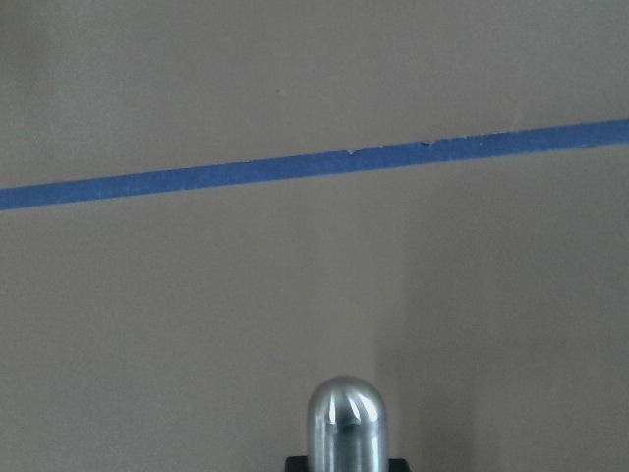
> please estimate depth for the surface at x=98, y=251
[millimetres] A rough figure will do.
205 millimetres
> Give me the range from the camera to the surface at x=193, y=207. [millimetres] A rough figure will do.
201 millimetres
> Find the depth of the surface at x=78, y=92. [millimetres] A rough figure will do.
208 millimetres
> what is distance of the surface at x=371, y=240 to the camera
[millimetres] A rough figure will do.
193 millimetres
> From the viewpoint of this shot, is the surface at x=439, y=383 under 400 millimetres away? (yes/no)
yes
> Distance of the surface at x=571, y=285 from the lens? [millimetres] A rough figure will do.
185 millimetres
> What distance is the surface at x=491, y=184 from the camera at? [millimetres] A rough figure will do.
189 millimetres
